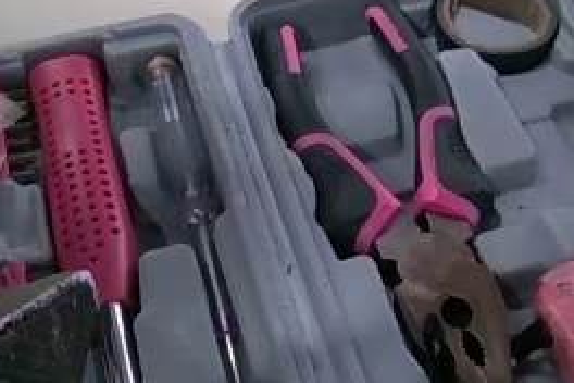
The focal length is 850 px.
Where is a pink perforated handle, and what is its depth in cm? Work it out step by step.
Location: (92, 231)
Opposite edges: (45, 190), (120, 176)
Size in the image = √((120 − 45)² + (190 − 176)²) = 76 px
Physical size ≈ 2.2 cm
Distance from the camera = focal length × physical size / size in the image = 850 × 2.2 / 76 = 24.6 cm
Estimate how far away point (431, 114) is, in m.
0.263
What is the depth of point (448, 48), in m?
0.296
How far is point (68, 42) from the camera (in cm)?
28.7
